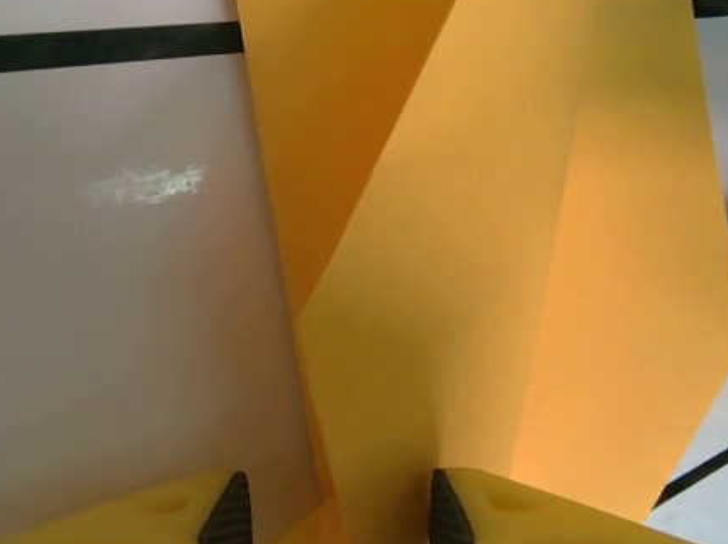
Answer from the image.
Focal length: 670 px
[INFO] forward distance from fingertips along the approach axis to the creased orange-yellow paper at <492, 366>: 1.6cm.
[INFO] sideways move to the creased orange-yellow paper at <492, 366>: Right: 2.3cm.
